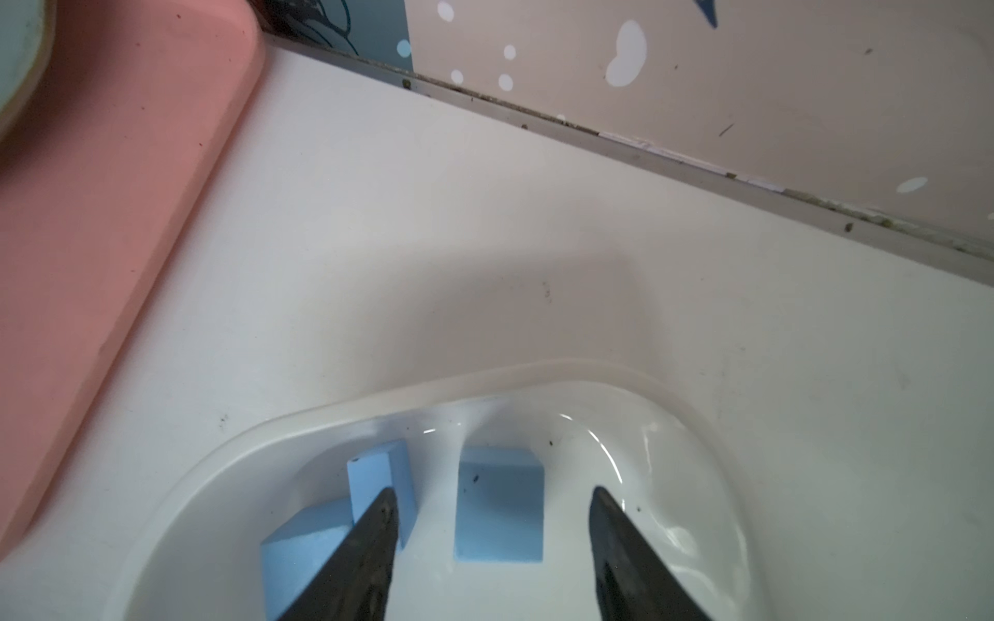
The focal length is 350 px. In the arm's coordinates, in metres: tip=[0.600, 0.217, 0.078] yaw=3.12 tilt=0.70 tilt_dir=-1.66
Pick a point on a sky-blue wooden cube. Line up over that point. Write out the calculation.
Sky-blue wooden cube: pixel (498, 511)
Where the gripper would land: (492, 483)
Error right in the picture ≈ 0.002 m
Error up in the picture ≈ -0.009 m
Picture right, in the arm's axes = (cos(yaw), sin(yaw)) = (cos(3.12), sin(3.12)) = (-1.000, 0.022)
Picture up, in the arm's axes = (-sin(yaw), cos(yaw)) = (-0.022, -1.000)
Move = error right * picture right + error up * picture up = 0.002 * (-1.000, 0.022) + (-0.009) * (-0.022, -1.000) = (-0.002, 0.009) m
Target = tip + move = (0.600, 0.217) + (-0.002, 0.009) = (0.598, 0.226) m
Distance to move = sqrt((-0.002)^2 + 0.009^2) = 0.009 m
Lined up to begin with (within 0.02 m)? 0.009 < 0.02, so yes
